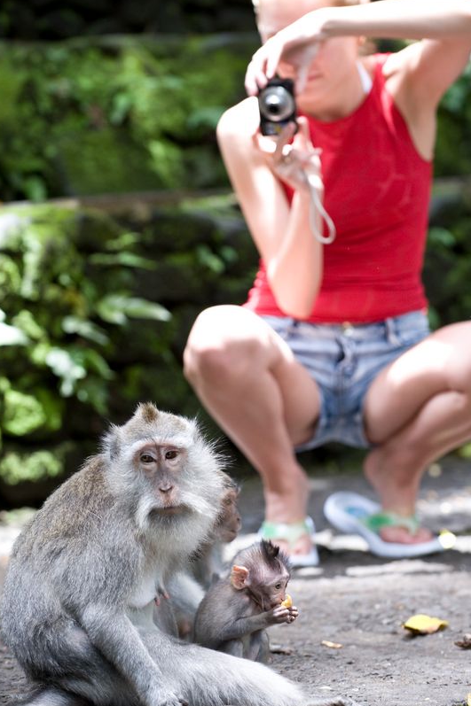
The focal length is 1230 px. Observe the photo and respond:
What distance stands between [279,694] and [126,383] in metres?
2.76

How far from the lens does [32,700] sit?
2534mm

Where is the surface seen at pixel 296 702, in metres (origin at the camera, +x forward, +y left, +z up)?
(2.50, -0.12, -0.71)

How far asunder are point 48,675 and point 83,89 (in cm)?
388

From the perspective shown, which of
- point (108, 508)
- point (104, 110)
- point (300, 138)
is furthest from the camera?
point (104, 110)

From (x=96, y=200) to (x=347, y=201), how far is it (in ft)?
5.59

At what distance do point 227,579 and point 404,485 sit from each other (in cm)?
138

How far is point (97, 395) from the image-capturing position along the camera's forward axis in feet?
16.1

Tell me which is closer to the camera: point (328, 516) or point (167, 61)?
point (328, 516)

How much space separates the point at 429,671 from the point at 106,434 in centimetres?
93

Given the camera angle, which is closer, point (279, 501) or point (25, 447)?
point (279, 501)

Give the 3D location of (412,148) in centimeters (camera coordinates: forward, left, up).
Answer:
(393, -57, 66)

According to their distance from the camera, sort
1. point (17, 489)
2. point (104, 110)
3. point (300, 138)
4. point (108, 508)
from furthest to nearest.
point (104, 110)
point (17, 489)
point (300, 138)
point (108, 508)

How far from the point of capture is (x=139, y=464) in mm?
2587

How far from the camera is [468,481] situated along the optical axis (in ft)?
17.9

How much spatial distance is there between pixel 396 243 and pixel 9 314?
1618 mm

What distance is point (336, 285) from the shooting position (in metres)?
3.92

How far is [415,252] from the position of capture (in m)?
4.00

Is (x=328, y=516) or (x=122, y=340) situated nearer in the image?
(x=328, y=516)

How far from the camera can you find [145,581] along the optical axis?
2.58m

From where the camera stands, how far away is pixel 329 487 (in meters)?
5.30

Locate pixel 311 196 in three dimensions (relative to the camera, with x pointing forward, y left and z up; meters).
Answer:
(3.58, -0.22, 0.46)

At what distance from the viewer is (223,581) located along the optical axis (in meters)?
2.77
